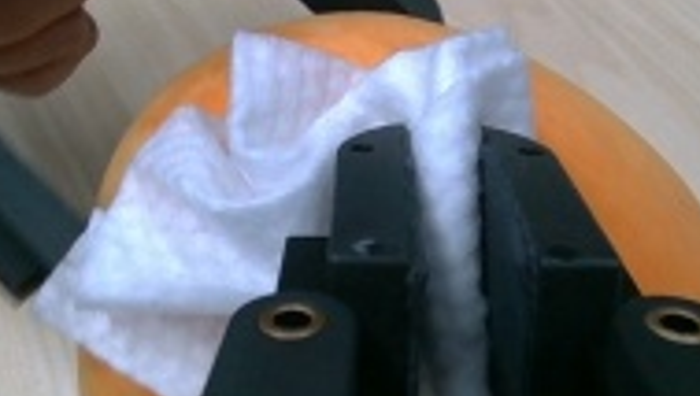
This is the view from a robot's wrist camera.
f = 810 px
1. From the camera, how far is the spot at (112, 142), in cm? Tell me briefly.
The depth of the spot at (112, 142) is 27.6 centimeters.
2. the spot at (698, 68) or the spot at (390, 86) nearer to camera
Use a full sentence.
Between the spot at (698, 68) and the spot at (390, 86), the one closer to the camera is the spot at (390, 86).
3. Can you tell how much farther the camera is from the spot at (620, 35) than from the spot at (316, 64), in cm? Use a full sentence.
From the camera, the spot at (620, 35) is more distant than the spot at (316, 64) by 17.3 centimeters.
4. How far is the spot at (505, 164) from where the picture was taken, in cm? Use a full sentence.
The distance between the lens and the spot at (505, 164) is 8.9 centimeters.
5. How far off is the spot at (427, 334) from whoever took this picture, in cm? Use a full sentence.
From the viewpoint of this photo, the spot at (427, 334) is 8.9 centimeters away.
